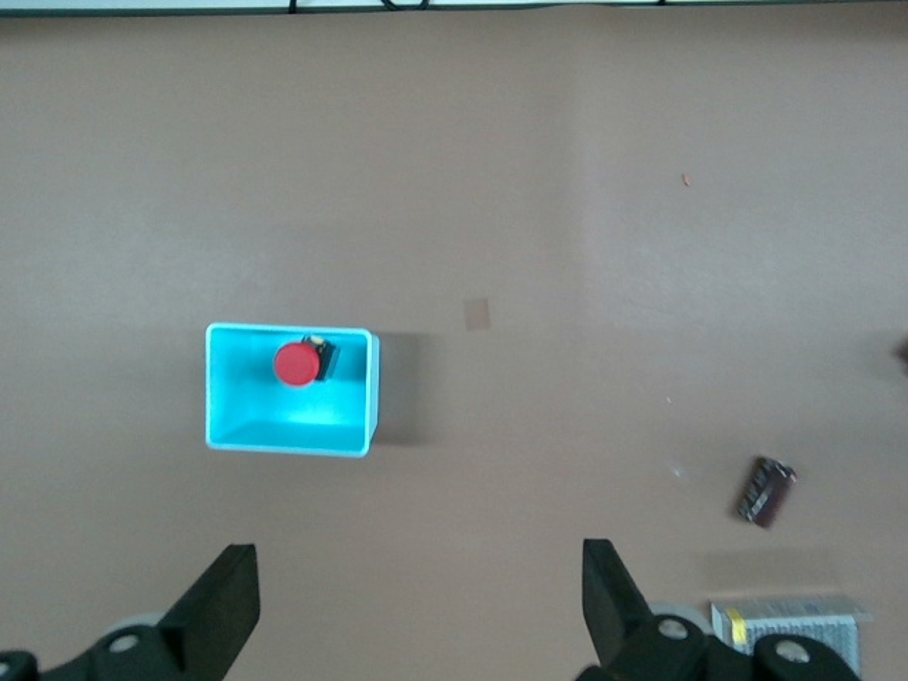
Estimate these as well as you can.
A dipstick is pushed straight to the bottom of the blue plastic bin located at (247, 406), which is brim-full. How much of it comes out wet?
7 centimetres

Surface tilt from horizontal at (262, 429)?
83 deg

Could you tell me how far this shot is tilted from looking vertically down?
5 deg

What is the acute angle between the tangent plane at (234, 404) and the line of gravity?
4 deg

